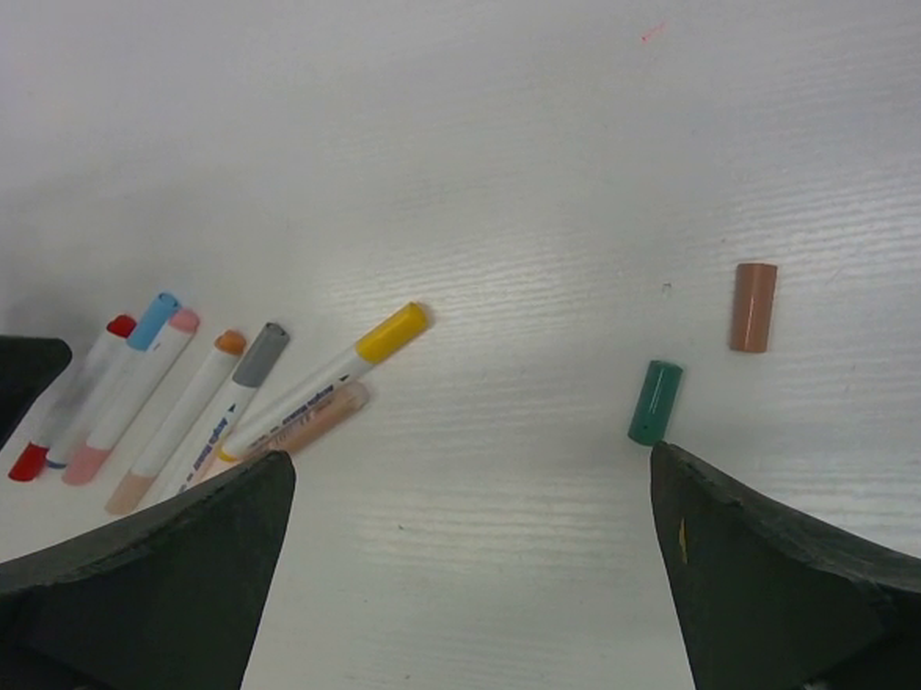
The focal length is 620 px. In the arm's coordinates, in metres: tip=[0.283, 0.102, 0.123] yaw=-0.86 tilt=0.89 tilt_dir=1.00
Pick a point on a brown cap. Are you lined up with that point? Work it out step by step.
Brown cap: pixel (755, 278)
Where the gripper would land if it went straight down: (563, 421)
Gap right in the image: about 0.069 m
Gap up in the image: about 0.051 m
Image right, in the arm's axes = (cos(yaw), sin(yaw)) = (cos(-0.86), sin(-0.86)) = (0.652, -0.758)
Image up, in the arm's axes = (-sin(yaw), cos(yaw)) = (0.758, 0.652)
Move = gap right * image right + gap up * image up = 0.069 * (0.652, -0.758) + 0.051 * (0.758, 0.652) = (0.084, -0.019) m
Goal = tip + move = (0.283, 0.102) + (0.084, -0.019) = (0.367, 0.083) m
Distance to move = sqrt(0.084^2 + (-0.019)^2) = 0.086 m
Lined up (within 0.02 m)? 0.086 >= 0.02, so no
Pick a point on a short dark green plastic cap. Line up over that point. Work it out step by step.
Short dark green plastic cap: pixel (656, 399)
Where the gripper would land if it went straight down: (563, 421)
Gap right in the image: about 0.036 m
Gap up in the image: about 0.010 m
Image right, in the arm's axes = (cos(yaw), sin(yaw)) = (cos(-0.86), sin(-0.86)) = (0.652, -0.758)
Image up, in the arm's axes = (-sin(yaw), cos(yaw)) = (0.758, 0.652)
Move = gap right * image right + gap up * image up = 0.036 * (0.652, -0.758) + 0.010 * (0.758, 0.652) = (0.031, -0.021) m
Goal = tip + move = (0.283, 0.102) + (0.031, -0.021) = (0.314, 0.081) m
Distance to move = sqrt(0.031^2 + (-0.021)^2) = 0.037 m
Lined up to begin with (within 0.02 m)? 0.037 >= 0.02, so no
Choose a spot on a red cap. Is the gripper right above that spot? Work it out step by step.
Red cap: pixel (29, 463)
Where the gripper would land if it went straight down: (563, 421)
Gap right in the image: about -0.296 m
Gap up in the image: about -0.029 m
Image right, in the arm's axes = (cos(yaw), sin(yaw)) = (cos(-0.86), sin(-0.86)) = (0.652, -0.758)
Image up, in the arm's axes = (-sin(yaw), cos(yaw)) = (0.758, 0.652)
Move = gap right * image right + gap up * image up = -0.296 * (0.652, -0.758) + (-0.029) * (0.758, 0.652) = (-0.215, 0.205) m
Goal = tip + move = (0.283, 0.102) + (-0.215, 0.205) = (0.068, 0.307) m
Distance to move = sqrt((-0.215)^2 + 0.205^2) = 0.297 m
Lined up (within 0.02 m)? 0.297 >= 0.02, so no
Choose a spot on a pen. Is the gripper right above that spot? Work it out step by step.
Pen: pixel (410, 322)
Where the gripper would land if it went straight down: (563, 421)
Gap right in the image: about -0.060 m
Gap up in the image: about 0.040 m
Image right, in the arm's axes = (cos(yaw), sin(yaw)) = (cos(-0.86), sin(-0.86)) = (0.652, -0.758)
Image up, in the arm's axes = (-sin(yaw), cos(yaw)) = (0.758, 0.652)
Move = gap right * image right + gap up * image up = -0.060 * (0.652, -0.758) + 0.040 * (0.758, 0.652) = (-0.009, 0.072) m
Goal = tip + move = (0.283, 0.102) + (-0.009, 0.072) = (0.274, 0.174) m
Distance to move = sqrt((-0.009)^2 + 0.072^2) = 0.073 m
Lined up (within 0.02 m)? 0.073 >= 0.02, so no
